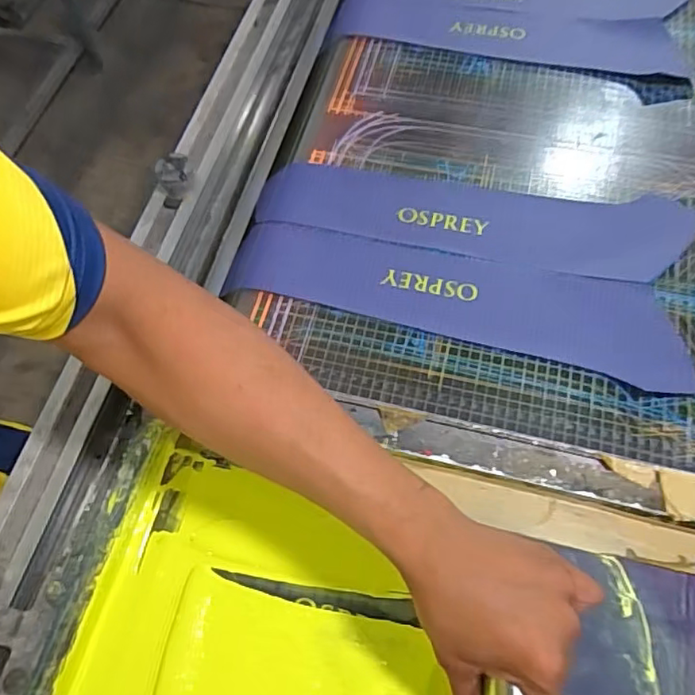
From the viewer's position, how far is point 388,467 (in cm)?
32.6

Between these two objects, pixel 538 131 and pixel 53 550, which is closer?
pixel 53 550

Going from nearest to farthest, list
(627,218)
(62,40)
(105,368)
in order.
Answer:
(105,368)
(627,218)
(62,40)

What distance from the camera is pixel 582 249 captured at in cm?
58.6

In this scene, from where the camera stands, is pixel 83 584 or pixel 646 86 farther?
pixel 646 86

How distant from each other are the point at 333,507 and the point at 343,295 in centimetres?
28.5

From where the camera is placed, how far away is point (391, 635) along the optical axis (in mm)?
431

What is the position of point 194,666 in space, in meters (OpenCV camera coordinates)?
(-0.116, 0.240, 0.427)

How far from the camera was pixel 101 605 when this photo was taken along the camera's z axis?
44.5 centimetres

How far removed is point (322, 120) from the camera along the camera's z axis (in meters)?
0.692

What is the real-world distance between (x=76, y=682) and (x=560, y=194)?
0.630 metres

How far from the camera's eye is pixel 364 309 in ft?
1.845

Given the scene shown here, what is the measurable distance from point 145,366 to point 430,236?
38.1cm

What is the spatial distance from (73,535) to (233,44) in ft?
2.011

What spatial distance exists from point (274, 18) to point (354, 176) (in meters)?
0.302

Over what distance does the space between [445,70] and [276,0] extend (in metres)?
0.280

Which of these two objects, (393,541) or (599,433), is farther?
(599,433)

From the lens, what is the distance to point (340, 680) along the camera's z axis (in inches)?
16.47

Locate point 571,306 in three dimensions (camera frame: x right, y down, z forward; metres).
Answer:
(0.211, -0.038, 0.554)

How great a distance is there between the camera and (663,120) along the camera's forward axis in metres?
0.669

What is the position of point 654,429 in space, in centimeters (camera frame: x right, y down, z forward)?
(26.1, 7.0, 50.0)

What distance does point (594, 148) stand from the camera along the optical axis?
0.653 metres

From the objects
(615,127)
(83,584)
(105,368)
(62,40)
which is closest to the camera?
(105,368)
